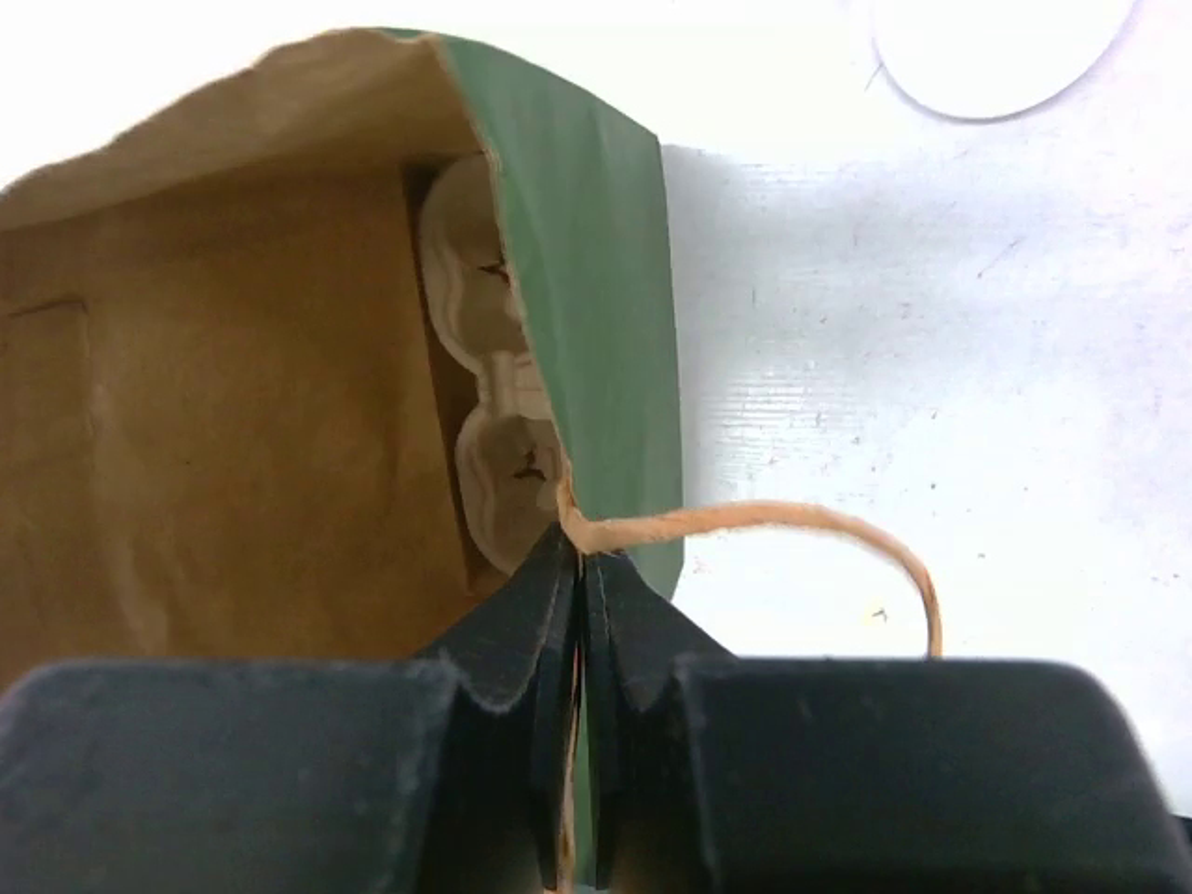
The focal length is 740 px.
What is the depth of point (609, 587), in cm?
10.5
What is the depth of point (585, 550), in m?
0.125
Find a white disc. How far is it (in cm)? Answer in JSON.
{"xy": [997, 47], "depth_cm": 29.5}
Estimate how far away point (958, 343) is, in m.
0.345
